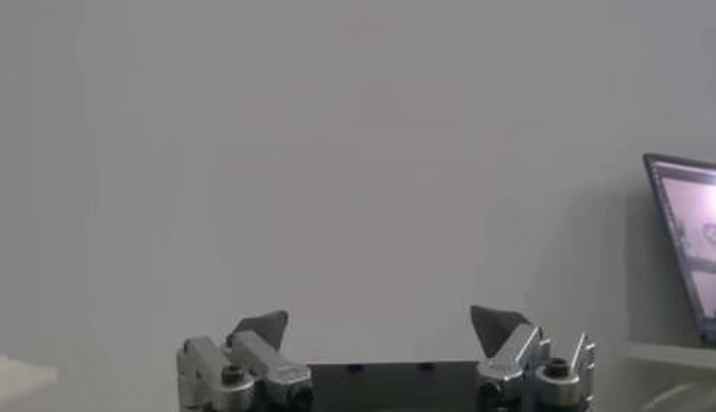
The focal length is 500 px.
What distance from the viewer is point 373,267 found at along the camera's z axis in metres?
0.588

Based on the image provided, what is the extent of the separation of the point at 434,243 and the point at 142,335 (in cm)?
34.6

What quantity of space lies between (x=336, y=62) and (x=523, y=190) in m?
0.293

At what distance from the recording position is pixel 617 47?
2.390 feet

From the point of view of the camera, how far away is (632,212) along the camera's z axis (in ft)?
2.224

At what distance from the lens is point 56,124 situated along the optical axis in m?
0.550

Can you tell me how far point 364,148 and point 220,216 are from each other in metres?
0.189

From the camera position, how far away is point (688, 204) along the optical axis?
63.3cm

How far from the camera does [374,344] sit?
57.1 cm

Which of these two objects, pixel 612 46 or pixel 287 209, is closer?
pixel 287 209

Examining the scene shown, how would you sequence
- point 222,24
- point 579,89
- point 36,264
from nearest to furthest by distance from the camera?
point 36,264 → point 222,24 → point 579,89

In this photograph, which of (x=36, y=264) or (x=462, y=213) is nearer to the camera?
(x=36, y=264)

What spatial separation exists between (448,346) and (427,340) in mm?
27

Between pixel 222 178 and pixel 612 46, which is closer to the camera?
pixel 222 178

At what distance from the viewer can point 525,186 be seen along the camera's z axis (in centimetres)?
65.1

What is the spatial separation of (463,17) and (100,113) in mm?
477

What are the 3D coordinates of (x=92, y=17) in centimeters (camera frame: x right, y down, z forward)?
(-30.6, -21.7, 57.8)

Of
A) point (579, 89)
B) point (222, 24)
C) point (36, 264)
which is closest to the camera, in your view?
point (36, 264)

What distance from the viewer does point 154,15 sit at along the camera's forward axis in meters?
0.593

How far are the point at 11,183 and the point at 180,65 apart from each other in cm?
22.0

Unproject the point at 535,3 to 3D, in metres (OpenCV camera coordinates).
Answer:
(0.256, -0.291, 0.711)

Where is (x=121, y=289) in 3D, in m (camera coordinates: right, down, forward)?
(-0.253, 0.089, 0.533)

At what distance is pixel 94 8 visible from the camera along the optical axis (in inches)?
22.82
